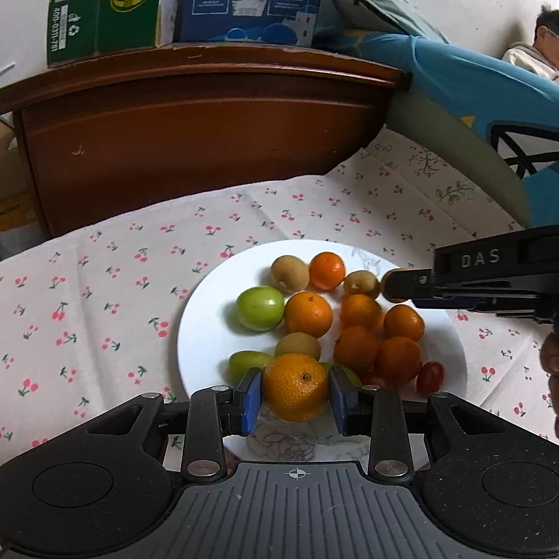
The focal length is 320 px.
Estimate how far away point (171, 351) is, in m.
0.201
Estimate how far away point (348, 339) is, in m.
0.196
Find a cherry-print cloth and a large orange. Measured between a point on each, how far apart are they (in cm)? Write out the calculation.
Cherry-print cloth: pixel (82, 310), depth ≈ 20.6 cm
Large orange: pixel (296, 385), depth ≈ 13.6 cm
Gap across the image ≈ 16.7 cm
Depth gap = 20.6 - 13.6 = 7.0 cm
Straight-line distance = √(gap across the image² + depth gap²) = √(16.7² + 7.0²) = 18.1 cm
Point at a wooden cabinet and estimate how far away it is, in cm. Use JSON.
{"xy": [195, 142], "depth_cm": 31.2}
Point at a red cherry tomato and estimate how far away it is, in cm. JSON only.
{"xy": [431, 377], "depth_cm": 19.0}
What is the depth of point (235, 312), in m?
0.223
